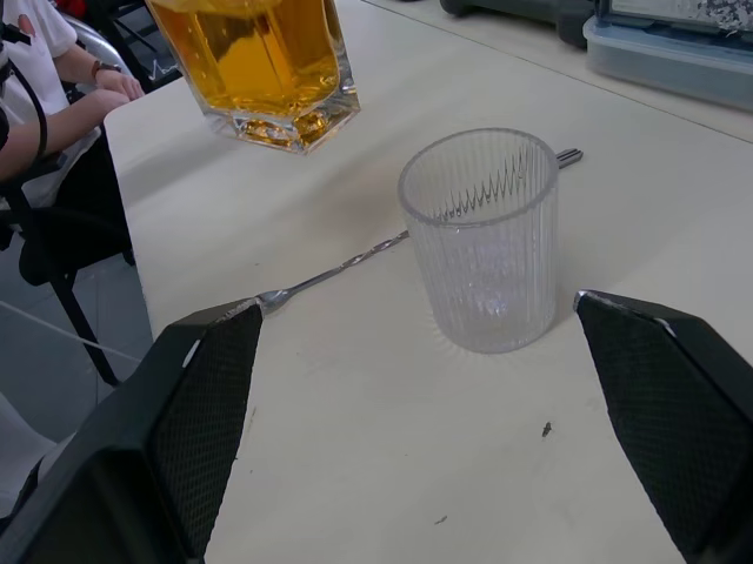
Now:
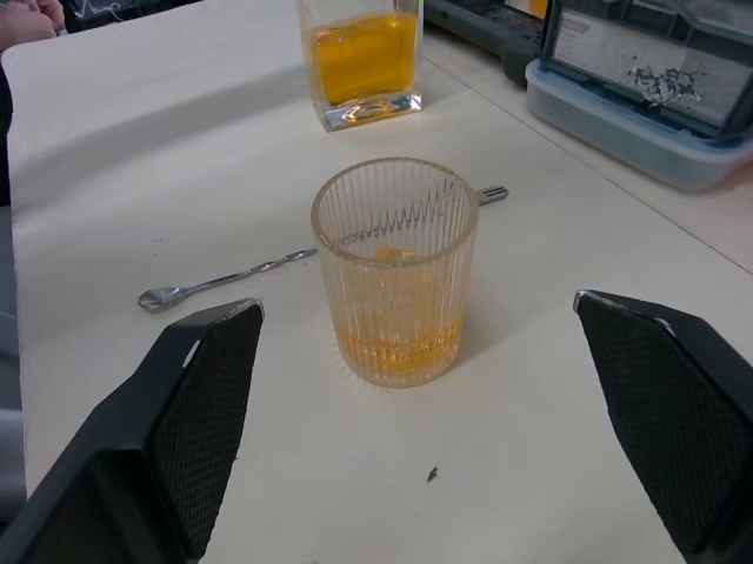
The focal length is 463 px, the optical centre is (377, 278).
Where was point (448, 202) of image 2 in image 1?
[525, 164]
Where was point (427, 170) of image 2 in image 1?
[500, 138]
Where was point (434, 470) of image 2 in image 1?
[548, 425]
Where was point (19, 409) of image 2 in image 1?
hidden
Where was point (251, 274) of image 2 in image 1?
[344, 268]
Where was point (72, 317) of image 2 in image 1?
hidden
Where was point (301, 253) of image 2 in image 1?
[387, 242]
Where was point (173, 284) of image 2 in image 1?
[277, 287]
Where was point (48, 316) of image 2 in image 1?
hidden
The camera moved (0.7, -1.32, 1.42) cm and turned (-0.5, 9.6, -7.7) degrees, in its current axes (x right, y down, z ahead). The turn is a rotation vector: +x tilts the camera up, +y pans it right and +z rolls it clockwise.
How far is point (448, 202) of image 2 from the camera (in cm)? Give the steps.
Match in image 1: (525, 164)
Lens distortion: small
With the camera's turn undone = (525, 164) rotated by (0.5, -9.6, 7.7) degrees = (457, 179)
Shift in y = 179 - 202 = -23 px
Pixels from centre = 179 - 278 = -99 px
Depth = (focal length * move down - pixels from centre * move ahead) / shift = (463 * (-1.32) - (-99) * 1.42) / (-23) = (-611.16 - (-140.58)) / (-23) = -470.58 / (-23) = 20.5 cm
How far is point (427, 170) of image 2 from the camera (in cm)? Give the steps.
Match in image 1: (500, 138)
Lens distortion: small
With the camera's turn undone = (500, 138) rotated by (0.5, -9.6, 7.7) degrees = (437, 150)
Shift in y = 150 - 170 = -20 px
Pixels from centre = 150 - 278 = -128 px
Depth = (focal length * move down - pixels from centre * move ahead) / shift = (463 * (-1.32) - (-128) * 1.42) / (-20) = (-611.16 - (-181.76)) / (-20) = -429.4 / (-20) = 21.5 cm
